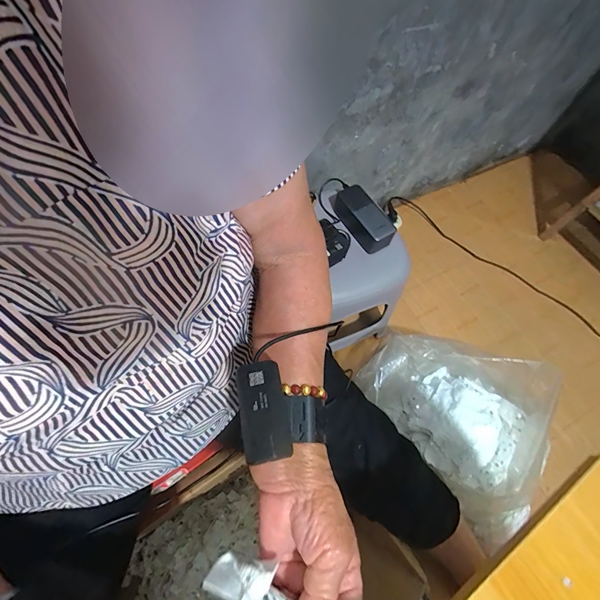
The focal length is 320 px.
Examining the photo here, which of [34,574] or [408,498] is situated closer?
[34,574]

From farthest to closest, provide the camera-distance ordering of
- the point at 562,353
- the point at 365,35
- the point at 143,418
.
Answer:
1. the point at 562,353
2. the point at 365,35
3. the point at 143,418

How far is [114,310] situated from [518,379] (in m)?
0.724

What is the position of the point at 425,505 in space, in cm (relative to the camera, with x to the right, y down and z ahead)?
(18.7, 30.5, 48.1)

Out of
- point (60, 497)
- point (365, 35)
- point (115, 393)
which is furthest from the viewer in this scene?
point (365, 35)

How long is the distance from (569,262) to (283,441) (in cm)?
112.9

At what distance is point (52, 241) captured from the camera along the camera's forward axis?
0.503 ft

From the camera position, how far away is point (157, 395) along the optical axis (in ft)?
0.806

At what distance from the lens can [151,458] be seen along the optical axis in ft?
0.939

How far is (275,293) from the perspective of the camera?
30.3cm

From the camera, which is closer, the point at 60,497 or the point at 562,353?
the point at 60,497

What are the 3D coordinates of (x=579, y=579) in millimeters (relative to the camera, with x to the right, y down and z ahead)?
(221, 220, 255)

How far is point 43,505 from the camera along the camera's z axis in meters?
0.279

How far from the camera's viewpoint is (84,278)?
0.176m

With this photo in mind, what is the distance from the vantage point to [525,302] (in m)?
0.917

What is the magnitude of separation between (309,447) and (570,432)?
36.71 inches

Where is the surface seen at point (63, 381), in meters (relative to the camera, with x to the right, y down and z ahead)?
(-0.140, 0.048, 0.191)

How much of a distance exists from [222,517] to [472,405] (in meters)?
0.513

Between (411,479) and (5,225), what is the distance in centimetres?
53.6

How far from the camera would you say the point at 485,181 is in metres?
1.066

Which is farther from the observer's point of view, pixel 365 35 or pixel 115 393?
pixel 365 35

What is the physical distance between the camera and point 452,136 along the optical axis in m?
0.868

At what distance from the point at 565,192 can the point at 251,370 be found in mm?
1354
